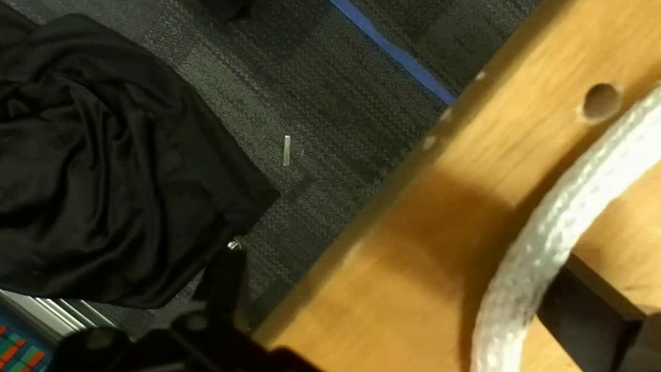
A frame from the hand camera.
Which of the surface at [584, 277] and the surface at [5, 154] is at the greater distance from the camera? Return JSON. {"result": "surface at [5, 154]"}
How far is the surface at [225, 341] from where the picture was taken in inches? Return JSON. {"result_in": 4.2}
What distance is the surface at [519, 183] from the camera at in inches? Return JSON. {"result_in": 6.2}
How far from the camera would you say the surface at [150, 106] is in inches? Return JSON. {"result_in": 42.5}
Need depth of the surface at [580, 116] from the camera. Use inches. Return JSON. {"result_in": 6.1}
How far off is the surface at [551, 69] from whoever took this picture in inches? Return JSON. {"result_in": 5.9}
